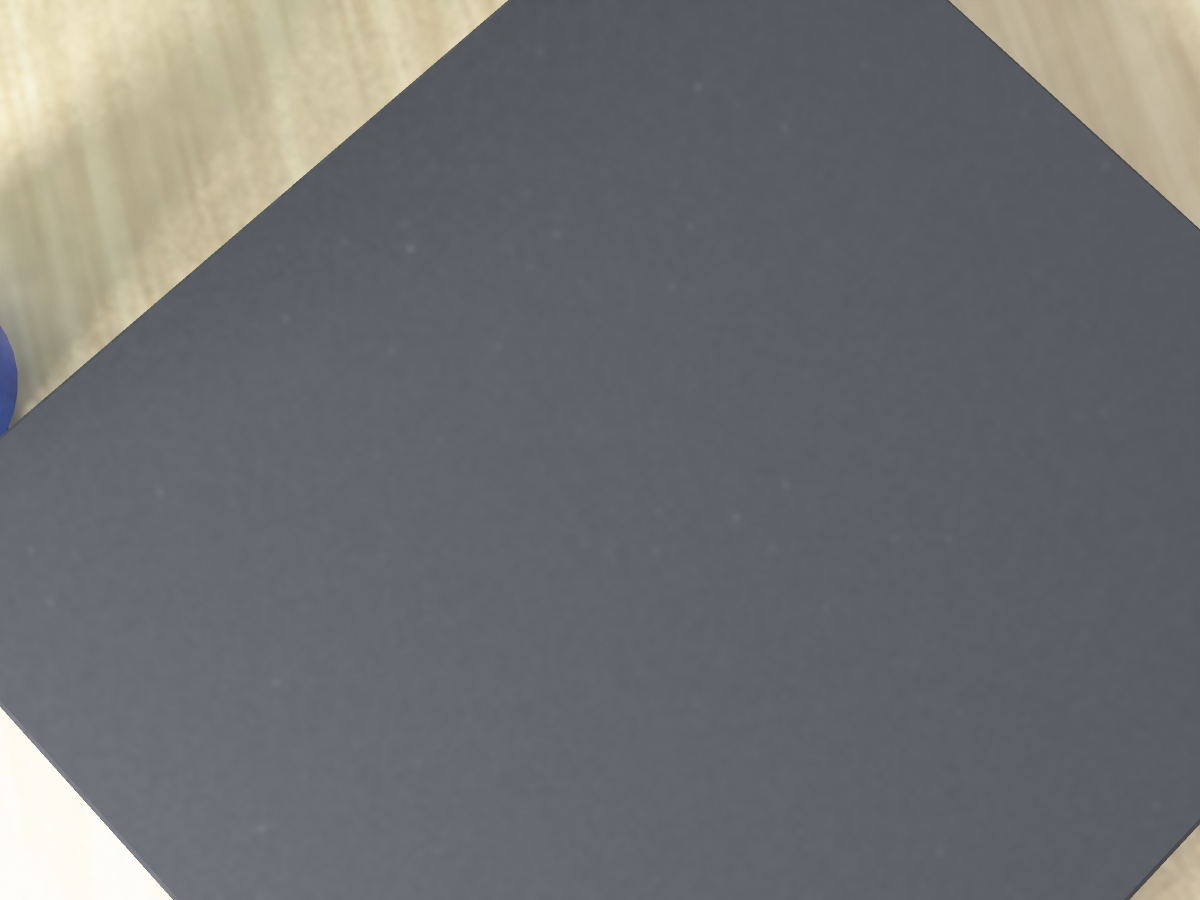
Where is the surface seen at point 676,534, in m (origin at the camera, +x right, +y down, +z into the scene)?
(0.013, 0.015, 0.335)

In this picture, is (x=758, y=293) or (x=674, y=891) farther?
(x=758, y=293)

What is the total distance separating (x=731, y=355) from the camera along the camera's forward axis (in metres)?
0.344

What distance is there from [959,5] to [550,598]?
0.583ft

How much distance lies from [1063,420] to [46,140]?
0.722 feet

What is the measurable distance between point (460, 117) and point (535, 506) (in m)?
0.074

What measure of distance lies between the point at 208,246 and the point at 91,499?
0.292 feet

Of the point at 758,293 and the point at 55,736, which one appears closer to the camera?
the point at 55,736

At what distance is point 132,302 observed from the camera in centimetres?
40.3

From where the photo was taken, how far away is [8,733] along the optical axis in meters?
0.380

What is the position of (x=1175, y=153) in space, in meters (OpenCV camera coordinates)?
(0.124, -0.064, 0.418)

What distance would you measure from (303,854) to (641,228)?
0.409ft

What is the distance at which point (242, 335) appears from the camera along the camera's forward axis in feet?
1.124

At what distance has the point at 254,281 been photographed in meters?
0.345

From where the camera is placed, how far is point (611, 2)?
36.1 centimetres

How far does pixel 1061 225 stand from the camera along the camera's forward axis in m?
0.352

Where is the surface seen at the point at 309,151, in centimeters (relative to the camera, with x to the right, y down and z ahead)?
(-6.2, -6.4, 41.3)

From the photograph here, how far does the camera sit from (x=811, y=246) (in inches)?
13.76

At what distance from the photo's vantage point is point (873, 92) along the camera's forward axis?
358mm

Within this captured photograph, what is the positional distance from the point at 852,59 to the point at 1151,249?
6.5 cm
